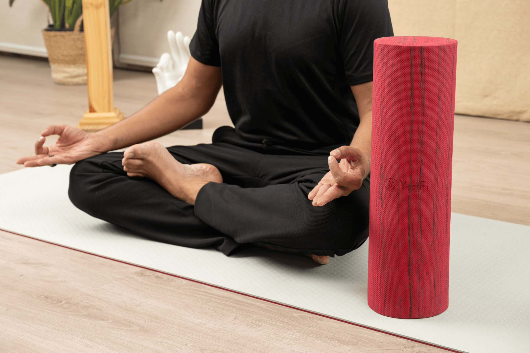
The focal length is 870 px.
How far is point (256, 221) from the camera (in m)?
1.667
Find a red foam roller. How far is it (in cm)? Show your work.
Position in the image: (410, 176)
Edges: (408, 318), (414, 36)
Apparent span = √((414 − 408)² + (318 − 36)²) = 282 px
Actual span ≈ 47.9 cm
Depth = focal length × actual span ÷ apparent span = 870 × 47.9 ÷ 282 = 147.8 cm
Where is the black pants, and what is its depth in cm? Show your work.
Position in the image: (227, 204)
Edges: (70, 189), (367, 215)
Apparent span = √((367 − 70)² + (215 − 189)²) = 298 px
Actual span ≈ 60.4 cm
Depth = focal length × actual span ÷ apparent span = 870 × 60.4 ÷ 298 = 176.3 cm
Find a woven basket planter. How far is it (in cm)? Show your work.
Position in the image: (68, 54)
Edges: (69, 85), (79, 16)
Apparent span = √((79 − 69)² + (85 − 16)²) = 70 px
Actual span ≈ 29.0 cm
Depth = focal length × actual span ÷ apparent span = 870 × 29.0 ÷ 70 = 360.4 cm
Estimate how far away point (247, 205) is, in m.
1.693
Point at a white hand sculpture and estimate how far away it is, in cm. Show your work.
Position in the image: (173, 62)
Edges: (159, 94), (181, 33)
Apparent span = √((181 − 159)² + (94 − 33)²) = 65 px
Actual span ≈ 22.0 cm
Depth = focal length × actual span ÷ apparent span = 870 × 22.0 ÷ 65 = 294.5 cm
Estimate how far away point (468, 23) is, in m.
2.955
